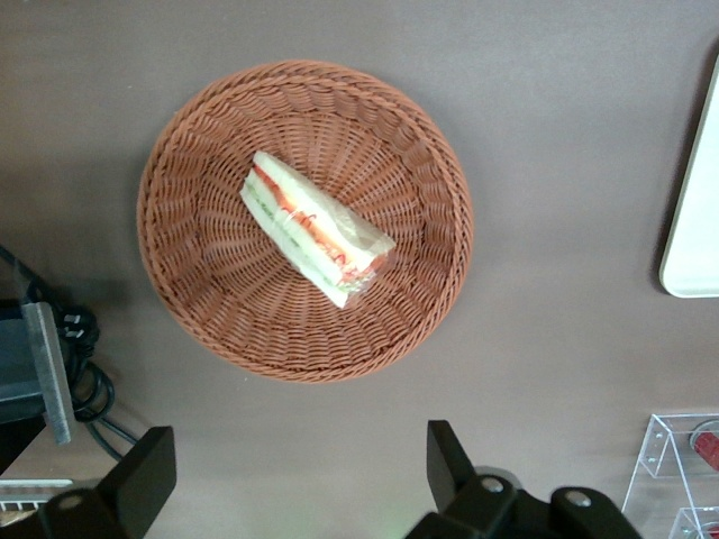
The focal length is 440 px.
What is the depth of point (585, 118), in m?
0.408
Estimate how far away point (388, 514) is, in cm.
59.1
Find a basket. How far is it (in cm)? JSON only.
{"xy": [181, 147], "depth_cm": 36.0}
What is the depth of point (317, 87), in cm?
35.0
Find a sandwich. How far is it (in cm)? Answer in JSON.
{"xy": [316, 230], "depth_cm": 35.5}
